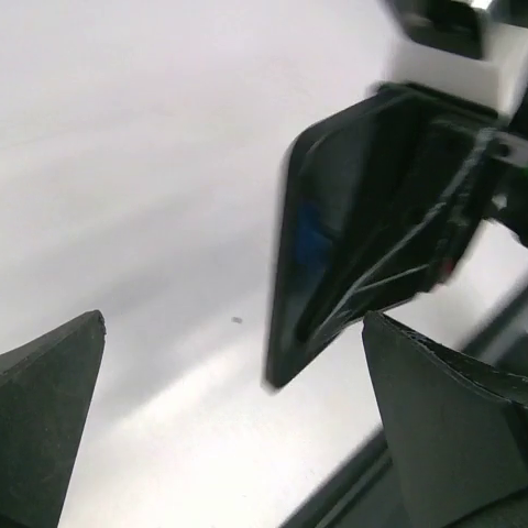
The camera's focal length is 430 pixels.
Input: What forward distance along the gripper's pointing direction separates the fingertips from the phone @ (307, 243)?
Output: About 1.4in
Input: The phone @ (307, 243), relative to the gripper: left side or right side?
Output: Right
